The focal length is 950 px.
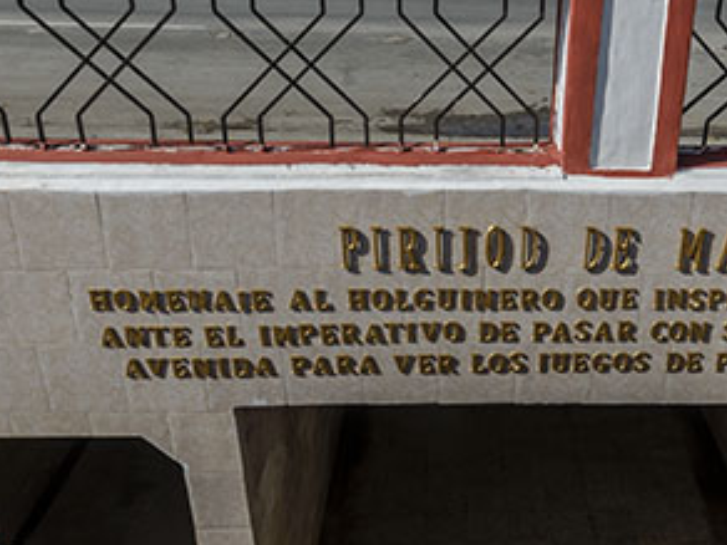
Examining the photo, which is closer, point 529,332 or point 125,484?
point 529,332

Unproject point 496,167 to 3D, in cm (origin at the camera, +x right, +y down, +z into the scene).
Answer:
(62, -47, 426)

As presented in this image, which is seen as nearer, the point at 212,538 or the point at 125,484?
the point at 212,538

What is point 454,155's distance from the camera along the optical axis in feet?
14.2

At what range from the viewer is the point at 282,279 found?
4.36m

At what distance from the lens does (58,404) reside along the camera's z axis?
474 cm

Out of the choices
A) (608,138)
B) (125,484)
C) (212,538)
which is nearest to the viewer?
(608,138)

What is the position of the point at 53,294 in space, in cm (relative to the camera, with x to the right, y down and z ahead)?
(-133, 10, 446)

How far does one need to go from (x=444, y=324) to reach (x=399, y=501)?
3.68 meters

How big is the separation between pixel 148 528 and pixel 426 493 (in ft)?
7.12

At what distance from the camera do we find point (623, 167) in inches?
163

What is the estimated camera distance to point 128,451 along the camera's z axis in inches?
333

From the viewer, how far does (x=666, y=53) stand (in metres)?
3.95

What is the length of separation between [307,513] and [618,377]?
3036 mm

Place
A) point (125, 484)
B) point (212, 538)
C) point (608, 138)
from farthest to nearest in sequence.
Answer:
point (125, 484) → point (212, 538) → point (608, 138)

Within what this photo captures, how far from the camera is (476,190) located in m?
4.11

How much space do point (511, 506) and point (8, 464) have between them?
12.8 ft

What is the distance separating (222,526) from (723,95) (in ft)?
15.7

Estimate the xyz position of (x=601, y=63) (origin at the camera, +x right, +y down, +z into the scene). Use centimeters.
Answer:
(104, -90, 400)

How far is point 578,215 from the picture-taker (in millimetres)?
4118

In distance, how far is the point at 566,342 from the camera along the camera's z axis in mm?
4429

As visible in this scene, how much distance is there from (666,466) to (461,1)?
5.73m

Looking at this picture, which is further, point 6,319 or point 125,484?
point 125,484
